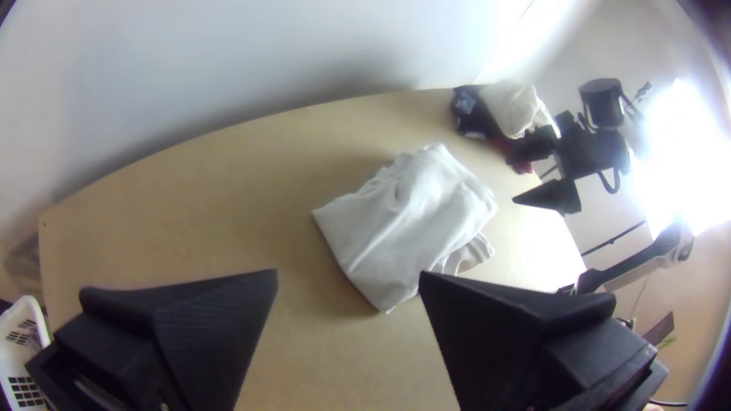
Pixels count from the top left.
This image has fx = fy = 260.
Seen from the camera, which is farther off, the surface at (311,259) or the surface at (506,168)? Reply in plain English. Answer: The surface at (506,168) sits farther back.
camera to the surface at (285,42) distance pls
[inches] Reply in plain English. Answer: It's roughly 18 inches from the lens.
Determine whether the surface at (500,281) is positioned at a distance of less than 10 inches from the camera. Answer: no
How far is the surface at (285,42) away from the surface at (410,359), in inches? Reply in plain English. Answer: Around 24 inches.
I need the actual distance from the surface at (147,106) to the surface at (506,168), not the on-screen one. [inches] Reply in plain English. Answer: It comes to 34 inches.
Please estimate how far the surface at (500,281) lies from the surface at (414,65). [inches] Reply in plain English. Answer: approx 26 inches
